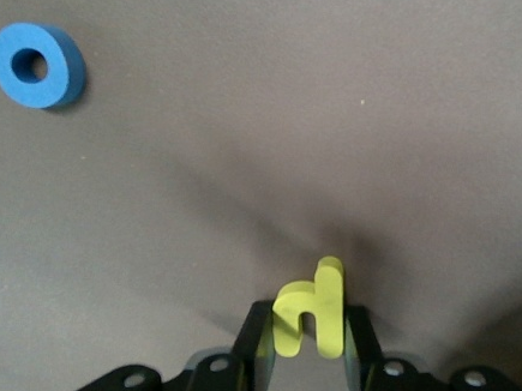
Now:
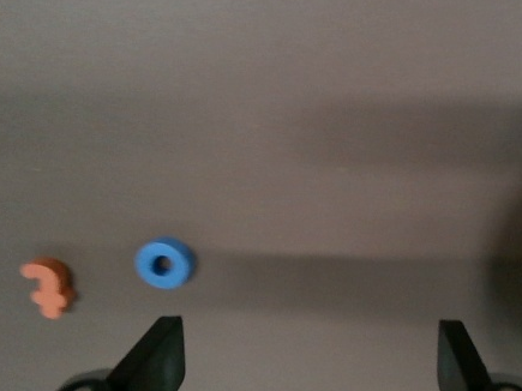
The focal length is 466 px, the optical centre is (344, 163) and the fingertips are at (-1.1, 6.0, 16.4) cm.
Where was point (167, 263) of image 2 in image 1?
[42, 68]
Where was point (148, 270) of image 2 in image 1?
[8, 64]
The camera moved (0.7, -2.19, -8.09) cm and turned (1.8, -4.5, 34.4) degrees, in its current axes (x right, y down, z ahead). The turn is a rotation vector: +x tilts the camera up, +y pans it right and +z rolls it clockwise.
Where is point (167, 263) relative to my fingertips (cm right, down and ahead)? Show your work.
In image 1: (42, 68)
Lens distortion: small
With the camera's turn undone = (42, 68) rotated by (-1.8, 4.5, -34.4) degrees = (93, 254)
Disparity in x = 93 − 167 = -74 px
Pixels from centre = 93 − 344 = -251 px
Depth = (focal length × move right − pixels from centre × move ahead) ÷ disparity = (466 × 0.7 − (-251) × (-8.09)) ÷ (-74) = (326.2 − 2030.59) ÷ (-74) = -1704.39 ÷ (-74) = 23.0 cm
Right of the camera = (x − centre x) × depth ÷ focal length = (167 − 344) × 23.0 ÷ 466 = -8.7 cm
Down from the camera = (y − centre y) × depth ÷ focal length = (263 − 163) × 23.0 ÷ 466 = 4.9 cm
Offset = (right, down, depth) − fingertips = (-8.7, 4.9, 23.0) − (-1.1, 6.0, 16.4) = (-7.6, -1.1, 6.6) cm
Between the fingers? no
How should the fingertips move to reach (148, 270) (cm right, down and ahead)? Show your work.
In image 1: (8, 64)
Lens distortion: small
With the camera's turn undone = (8, 64) rotated by (-1.8, 4.5, -34.4) degrees = (66, 269)
Disparity in x = 66 − 148 = -82 px
Pixels from centre = 66 − 344 = -278 px
Depth = (focal length × move right − pixels from centre × move ahead) ÷ disparity = (466 × 0.7 − (-278) × (-8.09)) ÷ (-82) = (326.2 − 2249.02) ÷ (-82) = -1922.82 ÷ (-82) = 23.4 cm
Right of the camera ≈ -10.0 cm
Down from the camera ≈ 5.4 cm
Offset = (right, down, depth) − fingertips = (-10.0, 5.4, 23.4) − (-1.1, 6.0, 16.4) = (-8.9, -0.6, 7.0) cm
Between the fingers? no
